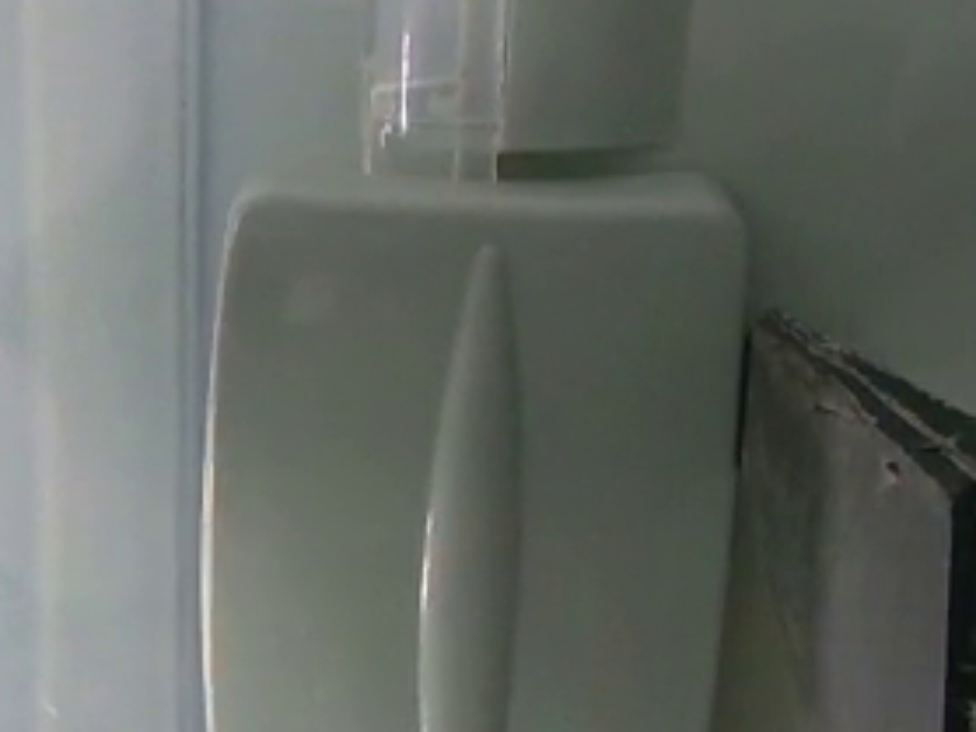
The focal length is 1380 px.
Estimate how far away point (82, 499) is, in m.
0.181
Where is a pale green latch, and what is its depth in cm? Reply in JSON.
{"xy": [474, 632], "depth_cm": 14.6}
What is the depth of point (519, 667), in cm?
14.7
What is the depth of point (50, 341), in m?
0.175
